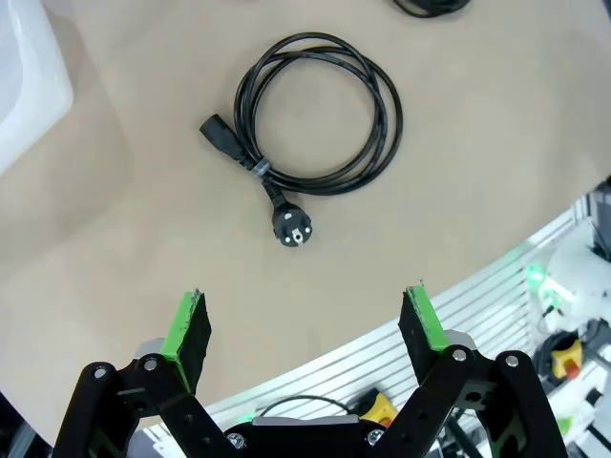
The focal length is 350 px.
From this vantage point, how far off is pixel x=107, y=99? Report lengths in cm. 28.8cm.
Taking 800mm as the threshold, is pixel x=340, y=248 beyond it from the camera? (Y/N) N.
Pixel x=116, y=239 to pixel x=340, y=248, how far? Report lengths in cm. 23.7cm.
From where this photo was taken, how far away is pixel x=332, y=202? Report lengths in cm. 35.3cm.
